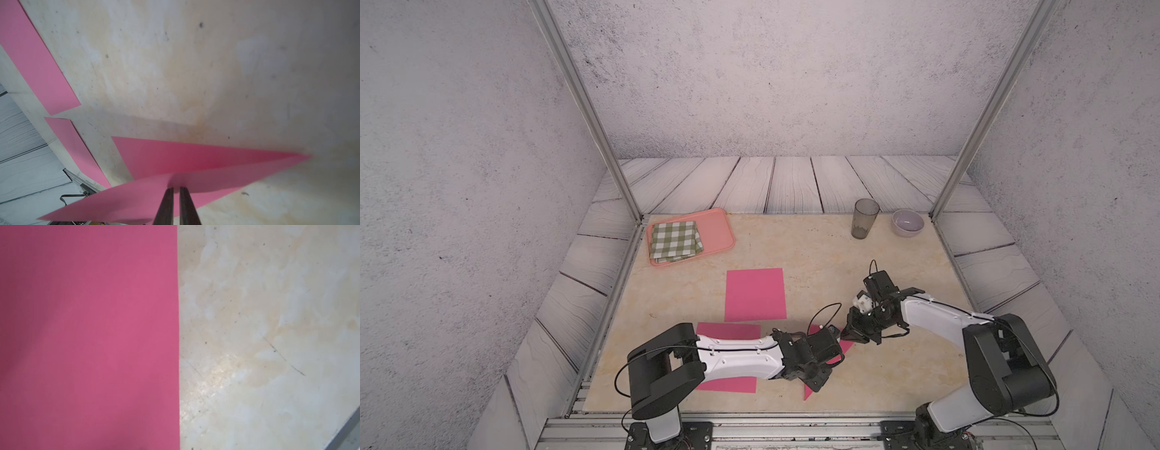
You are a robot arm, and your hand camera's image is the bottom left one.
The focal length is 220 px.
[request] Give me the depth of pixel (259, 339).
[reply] 5.5 in.
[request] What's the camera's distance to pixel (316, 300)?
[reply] 5.9 in.
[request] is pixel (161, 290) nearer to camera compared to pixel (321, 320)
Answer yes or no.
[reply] Yes.
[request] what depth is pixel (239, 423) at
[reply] 5.3 in.
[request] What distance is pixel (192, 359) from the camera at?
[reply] 5.0 in.
